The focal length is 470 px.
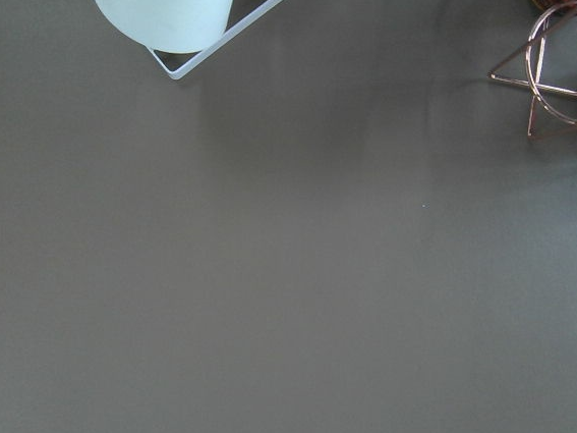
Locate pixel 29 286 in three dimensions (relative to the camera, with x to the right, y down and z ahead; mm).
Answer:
(-205, 56, 378)

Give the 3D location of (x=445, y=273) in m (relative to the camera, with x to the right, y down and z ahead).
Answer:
(0.126, 0.046, 0.376)

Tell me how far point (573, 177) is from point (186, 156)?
31.4cm

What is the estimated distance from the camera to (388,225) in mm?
379

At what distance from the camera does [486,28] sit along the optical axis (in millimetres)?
390

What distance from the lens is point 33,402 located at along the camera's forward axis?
37.1 centimetres

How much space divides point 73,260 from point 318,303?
19.7 cm

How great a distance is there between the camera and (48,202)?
0.38 metres

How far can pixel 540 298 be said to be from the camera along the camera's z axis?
37.4 cm

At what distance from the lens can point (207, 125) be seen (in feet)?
1.27

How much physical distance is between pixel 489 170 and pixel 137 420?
343 millimetres

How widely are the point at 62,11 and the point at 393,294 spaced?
1.167ft

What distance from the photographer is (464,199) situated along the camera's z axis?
1.247 ft

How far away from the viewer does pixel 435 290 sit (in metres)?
0.38

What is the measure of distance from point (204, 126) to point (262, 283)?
13.5cm

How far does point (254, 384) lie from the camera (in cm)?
37.0

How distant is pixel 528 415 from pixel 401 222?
0.18 metres

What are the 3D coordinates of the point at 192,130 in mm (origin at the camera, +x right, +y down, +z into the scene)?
(-77, -69, 386)
